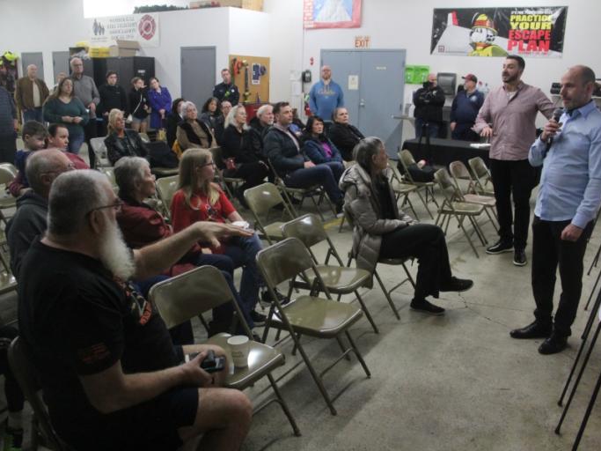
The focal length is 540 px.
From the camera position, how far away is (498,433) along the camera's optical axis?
8.36ft

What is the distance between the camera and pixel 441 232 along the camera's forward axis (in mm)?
3617

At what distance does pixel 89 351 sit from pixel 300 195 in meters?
5.66

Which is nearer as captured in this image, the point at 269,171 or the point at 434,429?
the point at 434,429

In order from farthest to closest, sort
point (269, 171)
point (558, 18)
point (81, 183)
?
point (558, 18)
point (269, 171)
point (81, 183)

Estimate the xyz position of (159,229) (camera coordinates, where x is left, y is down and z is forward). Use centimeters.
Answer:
(81, 2, 314)

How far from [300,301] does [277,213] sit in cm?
342

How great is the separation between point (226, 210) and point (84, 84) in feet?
20.2

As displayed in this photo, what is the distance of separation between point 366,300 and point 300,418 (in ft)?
5.10

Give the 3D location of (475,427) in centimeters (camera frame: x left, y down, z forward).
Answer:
(-84, 97, 259)

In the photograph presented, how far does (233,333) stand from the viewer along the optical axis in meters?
2.67

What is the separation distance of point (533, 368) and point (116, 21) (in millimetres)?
12944

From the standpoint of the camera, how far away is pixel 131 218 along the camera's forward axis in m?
3.05

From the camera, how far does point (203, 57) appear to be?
38.4 feet

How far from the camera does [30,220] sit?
8.52 ft

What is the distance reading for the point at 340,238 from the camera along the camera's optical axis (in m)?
5.56

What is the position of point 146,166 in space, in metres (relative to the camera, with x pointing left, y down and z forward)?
(0.90, -0.34, 3.18)

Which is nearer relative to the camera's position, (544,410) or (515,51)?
(544,410)

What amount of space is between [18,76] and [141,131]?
8547 millimetres

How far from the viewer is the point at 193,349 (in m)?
2.20

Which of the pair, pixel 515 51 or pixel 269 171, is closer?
pixel 269 171

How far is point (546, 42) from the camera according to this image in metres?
9.09

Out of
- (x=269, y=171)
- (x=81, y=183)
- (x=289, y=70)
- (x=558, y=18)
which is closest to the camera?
(x=81, y=183)
